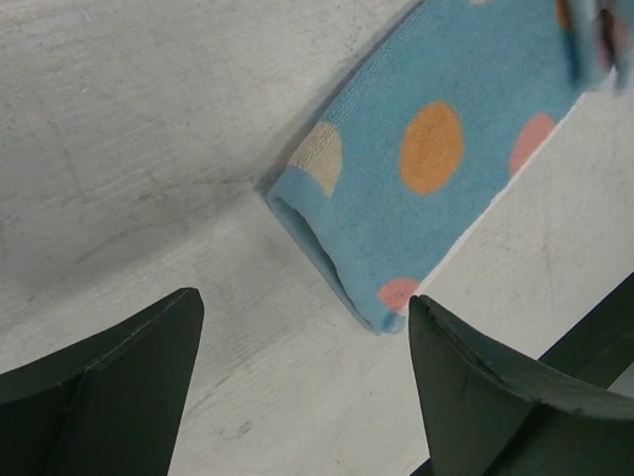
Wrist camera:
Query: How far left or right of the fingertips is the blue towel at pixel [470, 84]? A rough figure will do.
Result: right: 3in
